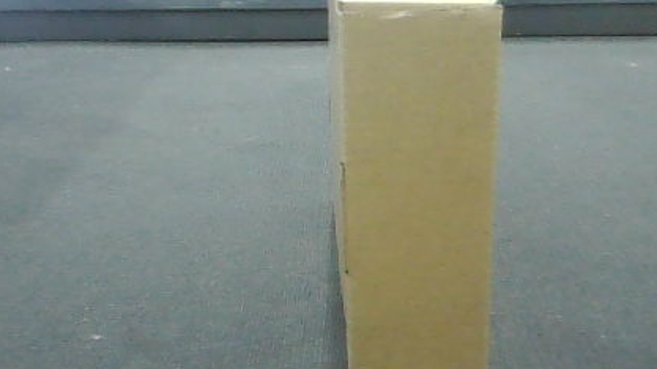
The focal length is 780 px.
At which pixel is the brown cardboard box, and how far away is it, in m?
(416, 41), 0.256 m
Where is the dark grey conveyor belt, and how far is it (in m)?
(89, 319), 0.389 m
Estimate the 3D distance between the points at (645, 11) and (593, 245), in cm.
68.1
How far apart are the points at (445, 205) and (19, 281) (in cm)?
26.6
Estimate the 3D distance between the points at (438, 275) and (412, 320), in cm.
2.1
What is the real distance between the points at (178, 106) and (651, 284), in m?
0.525
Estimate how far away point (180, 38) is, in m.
1.059
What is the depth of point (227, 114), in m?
0.752
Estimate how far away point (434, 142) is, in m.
0.269
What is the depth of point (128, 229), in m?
0.497
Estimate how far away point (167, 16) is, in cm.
104.7
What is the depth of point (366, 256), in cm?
28.5
